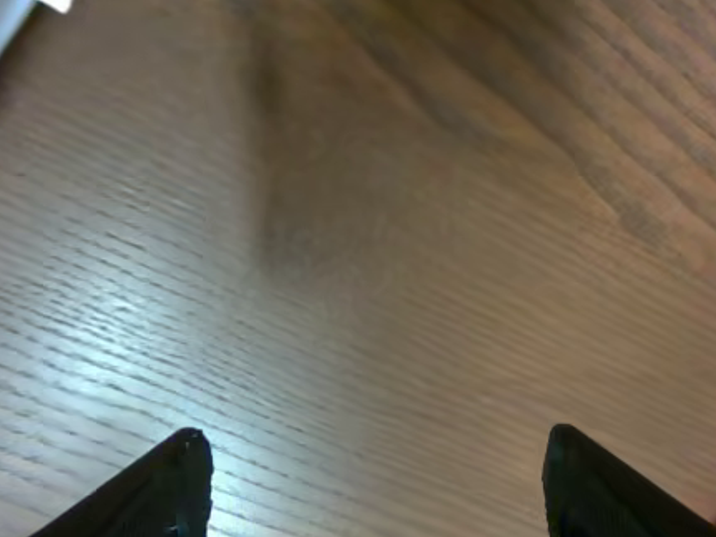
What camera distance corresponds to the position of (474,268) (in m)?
0.20

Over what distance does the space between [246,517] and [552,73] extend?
194mm

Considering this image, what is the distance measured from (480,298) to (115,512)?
152 millimetres

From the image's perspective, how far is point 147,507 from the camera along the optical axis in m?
0.07

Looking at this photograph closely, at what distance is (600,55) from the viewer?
18.7cm

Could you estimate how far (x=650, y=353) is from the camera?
218 millimetres

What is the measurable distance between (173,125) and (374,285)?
84mm

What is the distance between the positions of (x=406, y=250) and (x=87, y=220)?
0.10 m

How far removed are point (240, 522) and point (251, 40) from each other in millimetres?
169

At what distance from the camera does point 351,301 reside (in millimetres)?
190

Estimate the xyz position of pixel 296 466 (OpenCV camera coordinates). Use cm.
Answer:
(-2.3, 7.3, 20.0)

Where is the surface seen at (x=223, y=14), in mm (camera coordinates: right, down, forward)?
(-41, -77, 162)

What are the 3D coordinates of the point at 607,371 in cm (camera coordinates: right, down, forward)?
(10.1, 4.2, 21.6)

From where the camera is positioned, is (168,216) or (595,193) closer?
(168,216)

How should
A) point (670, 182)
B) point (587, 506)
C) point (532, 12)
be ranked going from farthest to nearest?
point (670, 182) > point (532, 12) > point (587, 506)

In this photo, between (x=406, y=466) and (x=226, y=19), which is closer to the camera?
(x=226, y=19)

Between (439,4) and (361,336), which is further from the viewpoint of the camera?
(361,336)

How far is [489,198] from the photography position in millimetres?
191

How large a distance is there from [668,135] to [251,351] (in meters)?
0.17

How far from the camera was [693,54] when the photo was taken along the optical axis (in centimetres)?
19.3

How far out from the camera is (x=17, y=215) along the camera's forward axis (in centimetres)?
16.5

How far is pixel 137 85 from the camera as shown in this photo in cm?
16.3

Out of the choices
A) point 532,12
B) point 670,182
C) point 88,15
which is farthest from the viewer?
point 670,182
